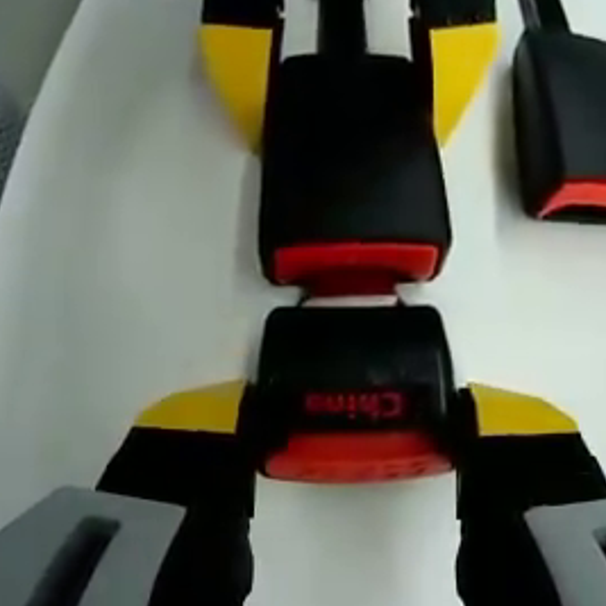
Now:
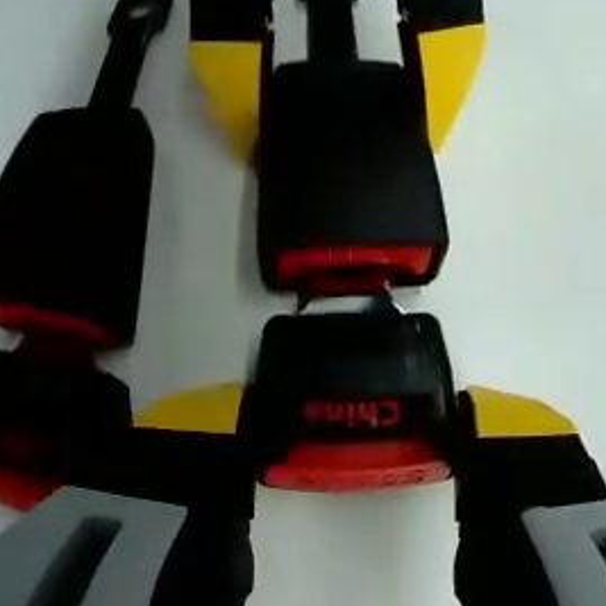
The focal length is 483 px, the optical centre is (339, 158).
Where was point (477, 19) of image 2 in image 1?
moved
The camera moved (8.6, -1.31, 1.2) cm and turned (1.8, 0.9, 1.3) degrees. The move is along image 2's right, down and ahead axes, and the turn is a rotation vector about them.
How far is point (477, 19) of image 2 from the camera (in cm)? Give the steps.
In image 1: it moved, so can't triangulate
Depth by eye ≈ 13.7 cm
